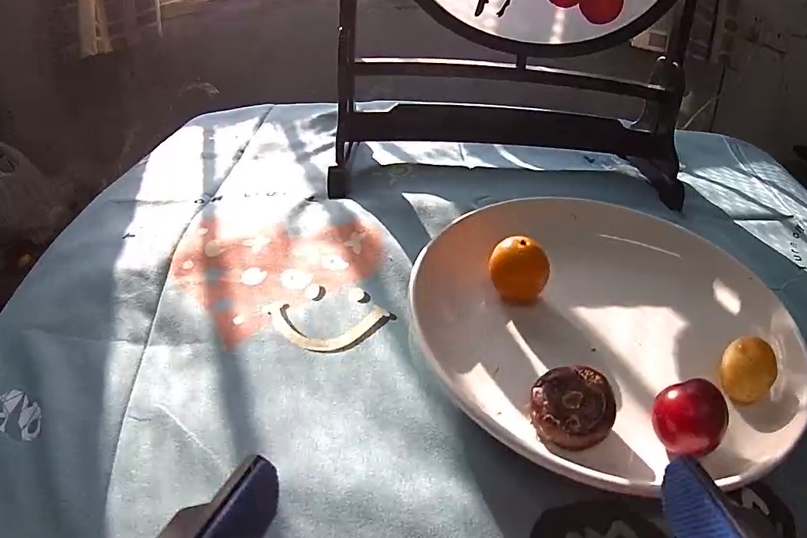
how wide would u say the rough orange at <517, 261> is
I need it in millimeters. Probably around 38 millimeters.
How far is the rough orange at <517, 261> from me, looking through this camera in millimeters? That's 296 millimeters.
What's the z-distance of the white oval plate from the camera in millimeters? Estimated at 325 millimeters.
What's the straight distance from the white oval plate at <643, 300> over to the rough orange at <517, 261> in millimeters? Close to 101 millimeters.
